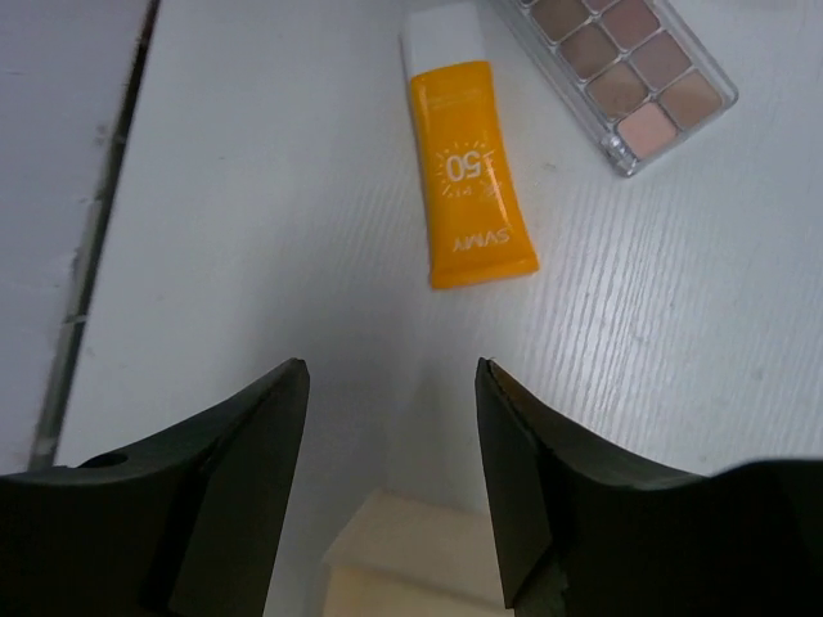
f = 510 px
[request] In the camera image, which side of the hand is the small square compact at pixel 641,84 on: right or left?
[reply] right
[request] Compared to the small square compact at pixel 641,84, does the orange white-capped tube at pixel 479,237 lie to the left or the right in this wrist-camera image?
[reply] left
[request] Advancing 20cm: do the gripper fingertips stop short of the orange white-capped tube at pixel 479,237? Answer yes or no.
[reply] no
[request] Which direction on screen, down or up, brings the small square compact at pixel 641,84 to the orange white-capped tube at pixel 479,237?
[reply] down
